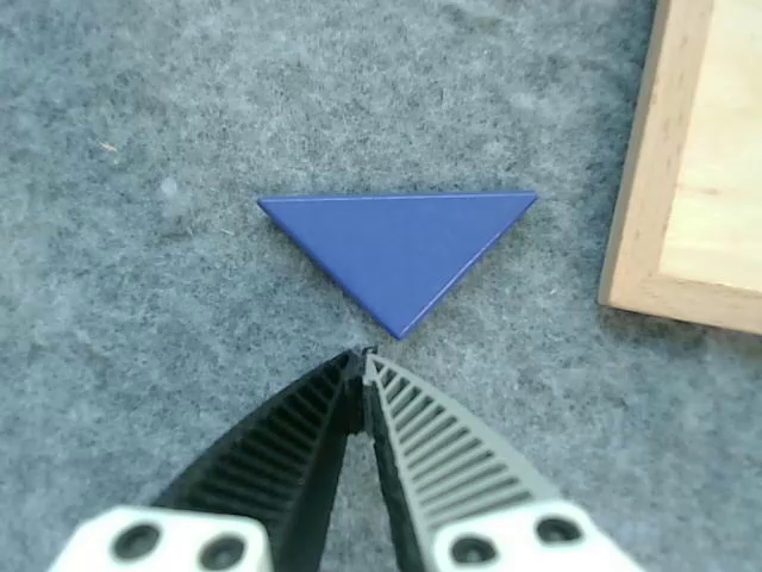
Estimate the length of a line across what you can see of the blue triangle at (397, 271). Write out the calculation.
Real size ≈ 3.2 cm
Edge pixels: (396, 194), (399, 338)
Size in the image = √((399 − 396)² + (338 − 194)²) = 144 px
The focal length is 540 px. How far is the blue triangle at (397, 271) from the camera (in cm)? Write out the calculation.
Distance from the camera = focal length × real size / size in the image = 540 × 3.2 / 144 = 12.0 cm
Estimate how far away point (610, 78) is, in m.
0.126
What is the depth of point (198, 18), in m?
0.131
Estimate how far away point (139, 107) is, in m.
0.131
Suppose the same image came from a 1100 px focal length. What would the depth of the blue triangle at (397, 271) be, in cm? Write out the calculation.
Distance from the camera = focal length × real size / size in the image = 1100 × 3.2 / 144 = 24.4 cm
